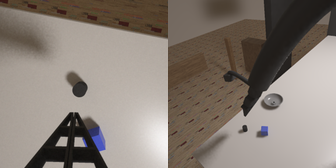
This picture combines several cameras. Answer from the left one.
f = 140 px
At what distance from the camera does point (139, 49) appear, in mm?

190mm

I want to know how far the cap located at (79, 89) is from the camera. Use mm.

188mm

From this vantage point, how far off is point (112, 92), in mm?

204mm

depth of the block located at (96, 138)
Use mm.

192mm

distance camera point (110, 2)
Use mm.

976mm

